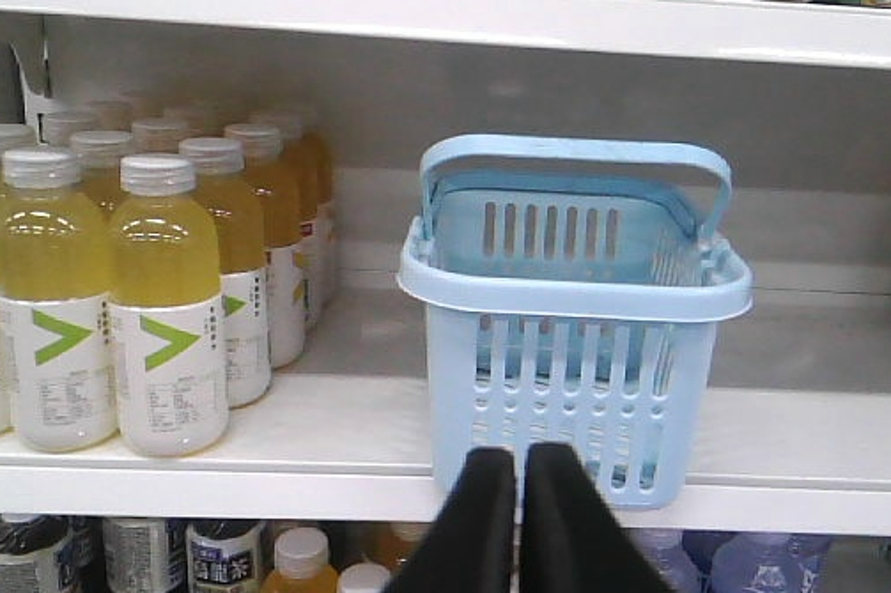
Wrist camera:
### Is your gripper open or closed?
Your gripper is closed or almost closed, with only a narrow gap between its fingers.

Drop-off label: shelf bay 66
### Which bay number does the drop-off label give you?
Bay 66

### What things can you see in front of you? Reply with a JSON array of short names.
["light blue plastic basket", "bottles of yellow drink", "white shelves", "dark-labelled drinks", "bottles of orange drink", "purple bottles", "black gripper fingers"]

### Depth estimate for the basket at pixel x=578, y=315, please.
The basket at pixel x=578, y=315 sits 0.45 m from the camera.

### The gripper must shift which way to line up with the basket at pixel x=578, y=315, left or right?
Relative to the gripper, the basket at pixel x=578, y=315 is on the right.

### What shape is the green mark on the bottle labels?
It is shaped like an arrowhead pointing to the right.

